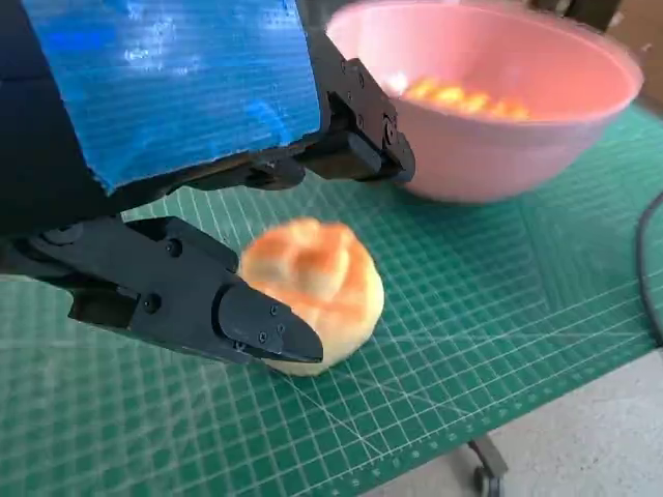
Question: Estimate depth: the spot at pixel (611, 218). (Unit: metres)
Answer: about 0.302 metres

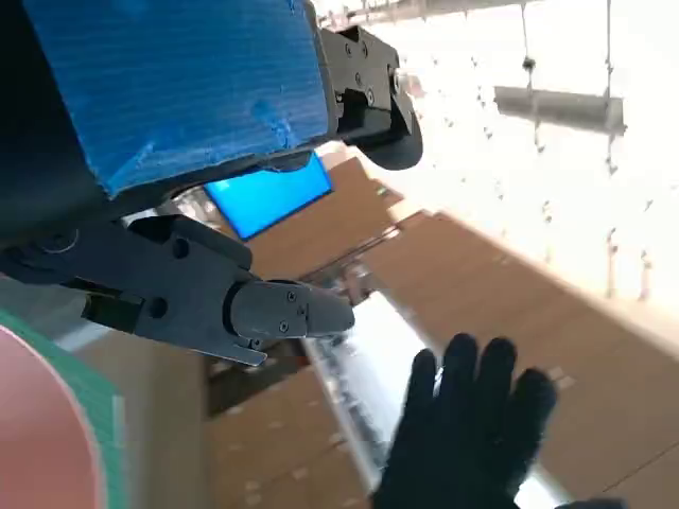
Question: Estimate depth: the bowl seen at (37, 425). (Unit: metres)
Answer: about 0.288 metres

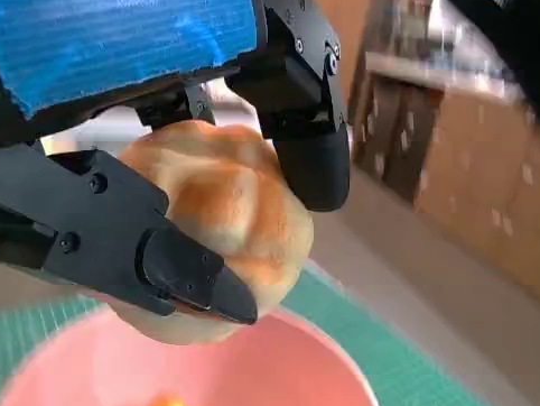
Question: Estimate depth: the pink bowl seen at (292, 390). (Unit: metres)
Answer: about 0.291 metres

